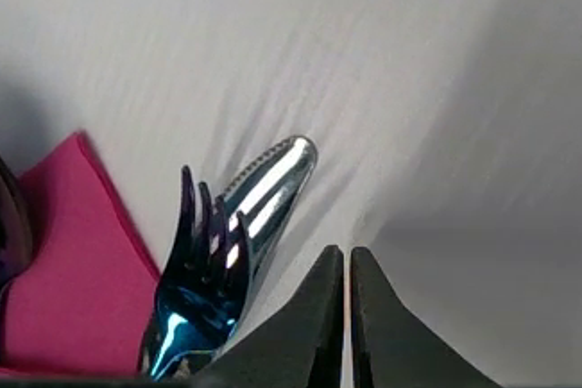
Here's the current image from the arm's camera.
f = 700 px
**Question:** Tell me how far the end effector's fingertips are from the pink paper napkin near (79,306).
(A) 92 mm
(B) 164 mm
**Answer:** A

